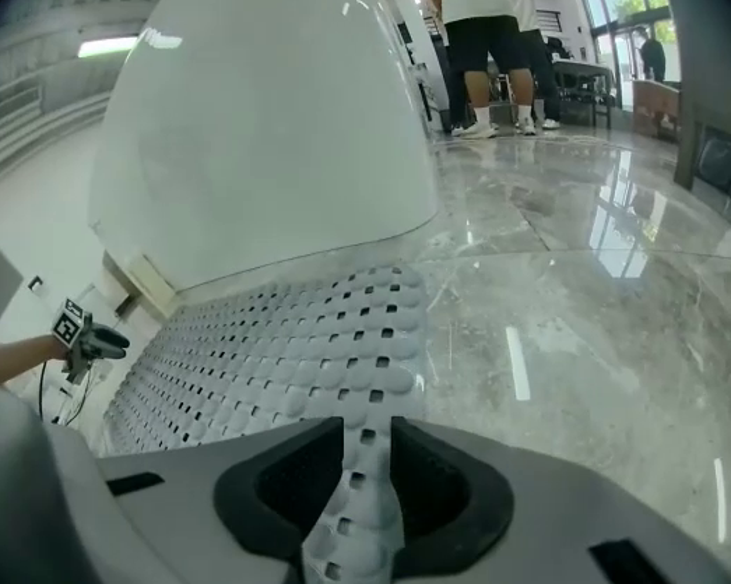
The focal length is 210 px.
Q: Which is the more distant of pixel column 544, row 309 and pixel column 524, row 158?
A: pixel column 524, row 158
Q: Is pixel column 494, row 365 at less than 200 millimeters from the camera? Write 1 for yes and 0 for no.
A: 1
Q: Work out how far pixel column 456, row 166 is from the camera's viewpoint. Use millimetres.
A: 556
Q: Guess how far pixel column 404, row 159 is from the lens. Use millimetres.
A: 256
